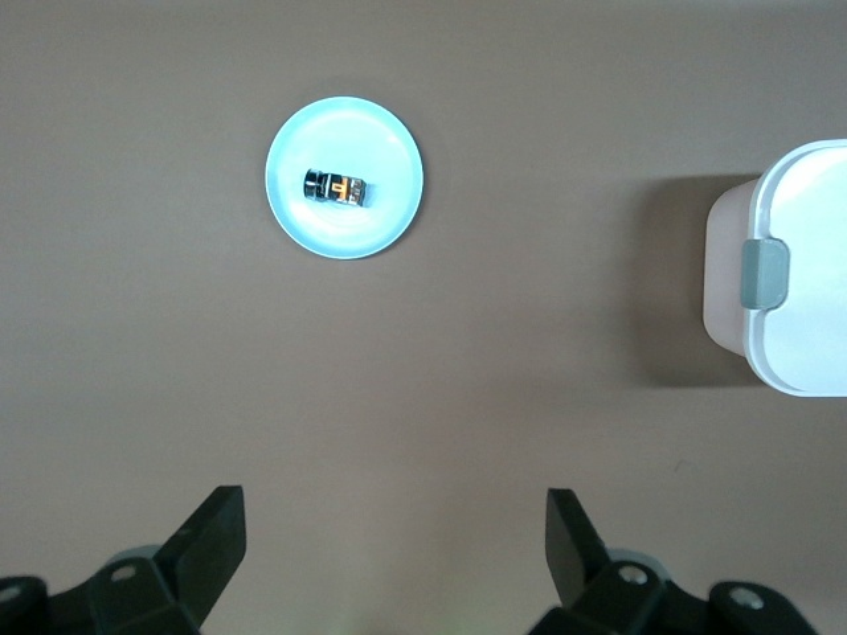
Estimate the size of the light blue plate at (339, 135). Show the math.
Actual size ≈ 18.6 cm
Edges: (344, 97), (344, 258)
Size in pixels = 258 - 97 = 161 px
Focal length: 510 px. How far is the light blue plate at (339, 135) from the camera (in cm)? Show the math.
Depth = focal length × actual size / size in pixels = 510 × 18.6 / 161 = 58.9 cm
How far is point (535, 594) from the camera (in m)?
0.681
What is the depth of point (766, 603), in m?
0.094
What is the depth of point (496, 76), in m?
0.598
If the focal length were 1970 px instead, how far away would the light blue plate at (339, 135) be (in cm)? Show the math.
Depth = focal length × actual size / size in pixels = 1970 × 18.6 / 161 = 227.6 cm
